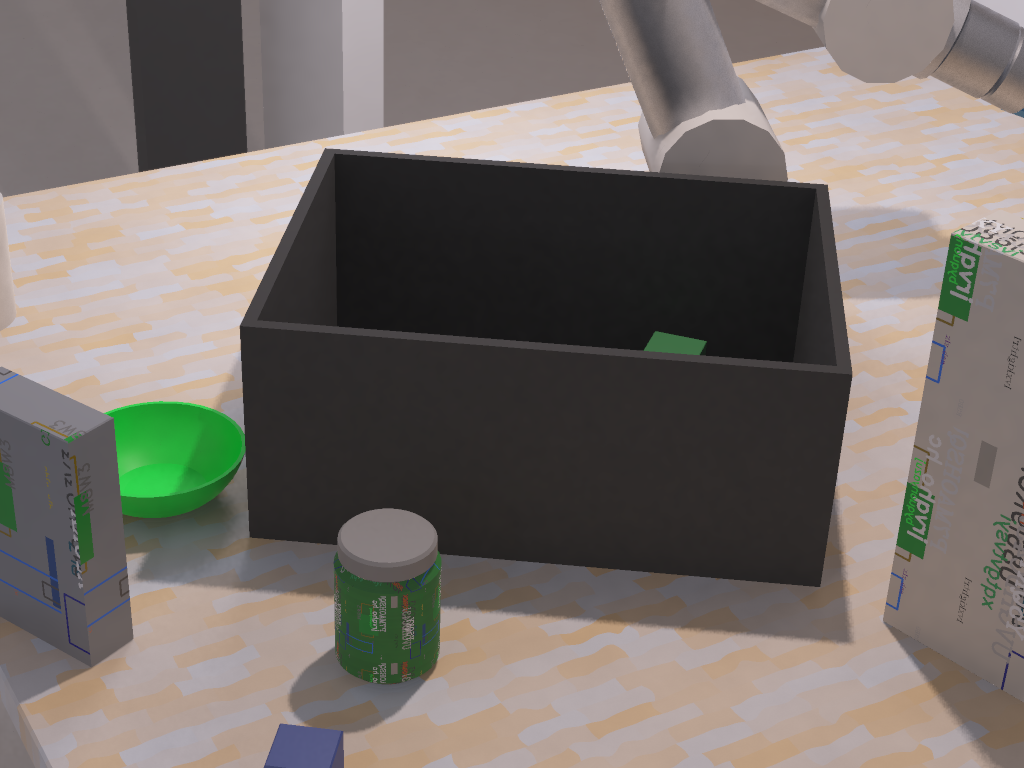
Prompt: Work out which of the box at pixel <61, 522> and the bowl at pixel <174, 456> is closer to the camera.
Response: The box.

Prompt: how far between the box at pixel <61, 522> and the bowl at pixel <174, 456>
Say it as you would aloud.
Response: Twenty-five centimetres.

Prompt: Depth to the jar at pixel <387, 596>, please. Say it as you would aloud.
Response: One hundred nine centimetres.

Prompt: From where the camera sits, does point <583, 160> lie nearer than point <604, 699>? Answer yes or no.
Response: No.

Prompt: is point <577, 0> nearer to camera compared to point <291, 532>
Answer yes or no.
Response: No.

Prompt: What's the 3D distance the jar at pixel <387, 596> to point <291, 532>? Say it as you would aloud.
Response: Nineteen centimetres.

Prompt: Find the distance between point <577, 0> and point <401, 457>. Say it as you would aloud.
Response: Three hundred forty centimetres.

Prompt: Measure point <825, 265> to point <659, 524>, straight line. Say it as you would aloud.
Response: Twenty-three centimetres.

